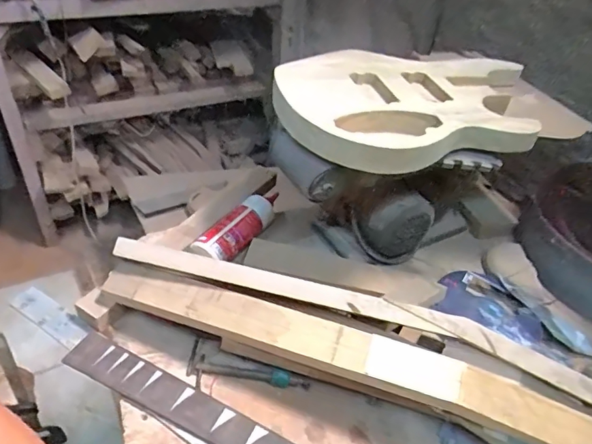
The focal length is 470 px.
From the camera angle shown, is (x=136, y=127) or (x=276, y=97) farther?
(x=136, y=127)

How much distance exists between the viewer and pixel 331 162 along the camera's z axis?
644 millimetres

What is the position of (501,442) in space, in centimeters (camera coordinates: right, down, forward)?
(25.3, 27.1, 58.5)

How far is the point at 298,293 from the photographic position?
0.670m

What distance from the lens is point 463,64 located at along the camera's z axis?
83.0 cm

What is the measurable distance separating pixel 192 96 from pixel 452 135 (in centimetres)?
121.1

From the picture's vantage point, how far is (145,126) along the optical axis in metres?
1.716

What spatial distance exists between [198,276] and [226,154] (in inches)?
51.56

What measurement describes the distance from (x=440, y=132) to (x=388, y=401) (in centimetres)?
38.1

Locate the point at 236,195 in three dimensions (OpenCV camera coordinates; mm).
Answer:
(-182, -80, 1452)

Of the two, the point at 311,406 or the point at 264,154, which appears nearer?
the point at 311,406

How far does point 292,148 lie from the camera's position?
0.693m

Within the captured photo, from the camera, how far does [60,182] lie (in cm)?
154.1

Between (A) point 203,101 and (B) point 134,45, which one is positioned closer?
(B) point 134,45

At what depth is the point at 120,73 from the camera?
59.87 inches

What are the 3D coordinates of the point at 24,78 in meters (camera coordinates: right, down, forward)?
(-0.771, -0.407, 1.349)

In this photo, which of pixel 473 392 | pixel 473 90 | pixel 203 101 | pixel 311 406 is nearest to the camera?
pixel 473 392

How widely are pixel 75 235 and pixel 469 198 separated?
1.462 m

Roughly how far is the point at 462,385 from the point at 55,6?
1262 millimetres

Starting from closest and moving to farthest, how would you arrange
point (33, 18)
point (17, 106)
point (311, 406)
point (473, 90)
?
1. point (311, 406)
2. point (473, 90)
3. point (33, 18)
4. point (17, 106)

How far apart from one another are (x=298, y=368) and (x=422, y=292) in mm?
249

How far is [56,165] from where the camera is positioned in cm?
152.7

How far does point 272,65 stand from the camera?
162.5cm
